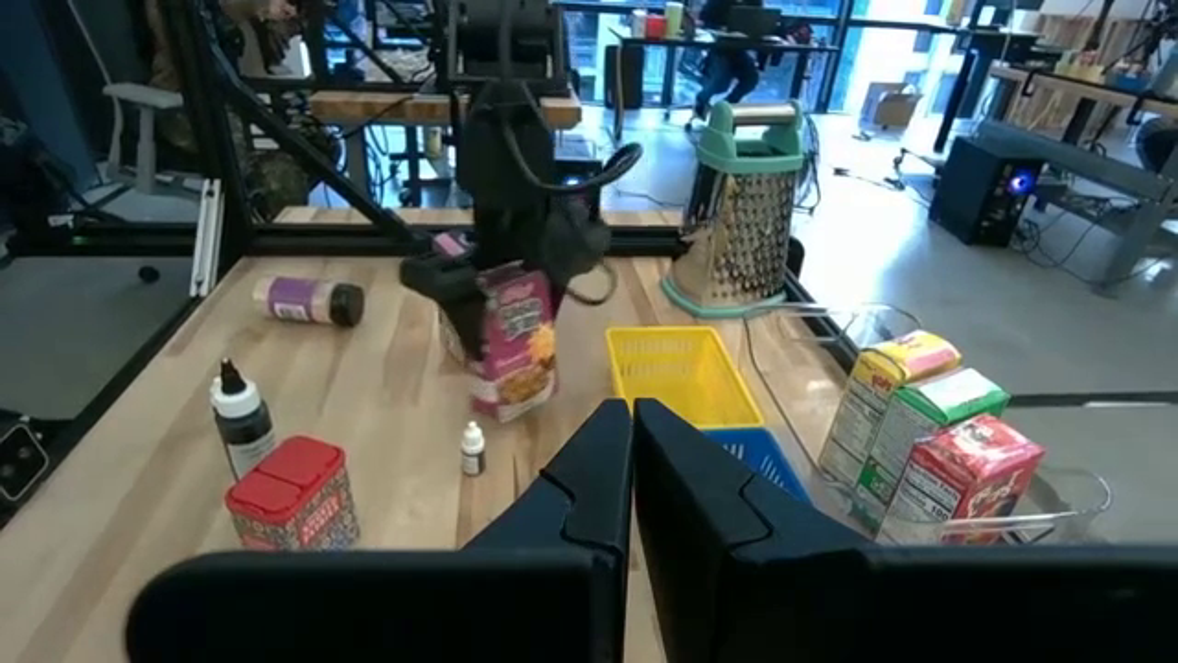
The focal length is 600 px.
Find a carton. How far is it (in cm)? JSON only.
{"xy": [939, 402], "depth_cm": 36.7}
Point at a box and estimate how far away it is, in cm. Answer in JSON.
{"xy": [970, 468], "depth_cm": 34.4}
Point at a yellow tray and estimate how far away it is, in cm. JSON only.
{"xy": [672, 367], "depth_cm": 60.5}
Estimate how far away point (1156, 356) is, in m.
2.308
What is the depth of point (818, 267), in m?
2.812
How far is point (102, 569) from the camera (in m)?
0.393
